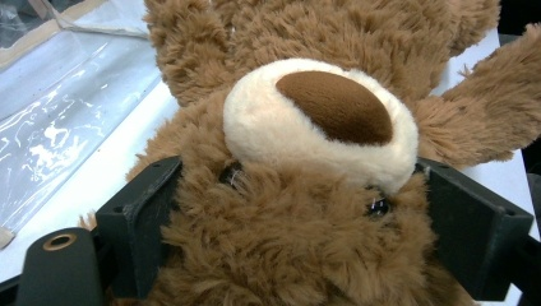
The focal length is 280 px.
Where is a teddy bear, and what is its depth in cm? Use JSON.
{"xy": [319, 115], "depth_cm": 7.6}
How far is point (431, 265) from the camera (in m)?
0.078
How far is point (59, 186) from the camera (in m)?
0.203
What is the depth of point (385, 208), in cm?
7.8
